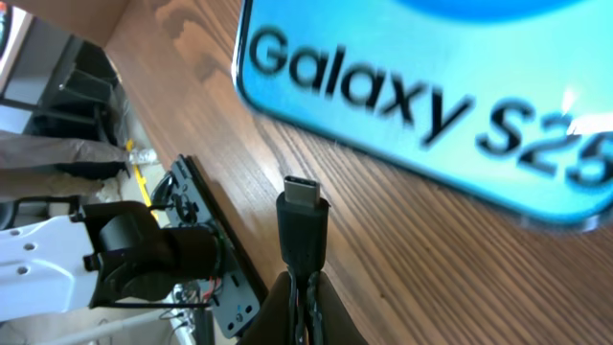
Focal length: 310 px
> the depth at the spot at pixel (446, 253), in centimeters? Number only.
26.1
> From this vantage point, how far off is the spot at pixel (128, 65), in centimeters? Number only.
58.0
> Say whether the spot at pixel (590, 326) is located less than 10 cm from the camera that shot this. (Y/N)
N
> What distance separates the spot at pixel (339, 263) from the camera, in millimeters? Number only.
311
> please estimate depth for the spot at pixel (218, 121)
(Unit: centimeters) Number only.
42.9
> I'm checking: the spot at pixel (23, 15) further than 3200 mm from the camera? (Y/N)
N
